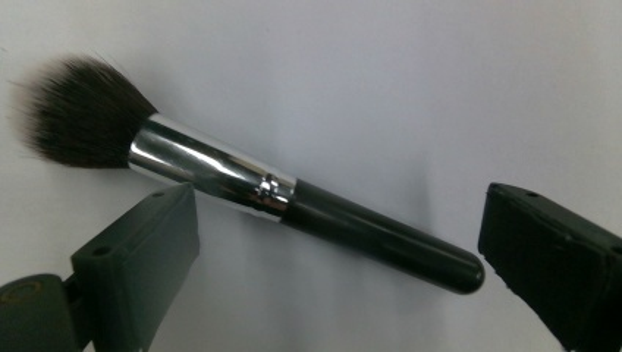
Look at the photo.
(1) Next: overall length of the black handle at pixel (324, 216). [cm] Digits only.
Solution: 7.7
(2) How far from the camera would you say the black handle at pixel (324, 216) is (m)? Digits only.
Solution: 0.109
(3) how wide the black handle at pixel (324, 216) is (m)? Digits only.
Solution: 0.015
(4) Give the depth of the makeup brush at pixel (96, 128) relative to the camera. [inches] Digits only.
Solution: 3.7
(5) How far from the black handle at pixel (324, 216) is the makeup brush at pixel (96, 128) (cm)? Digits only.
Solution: 7.5
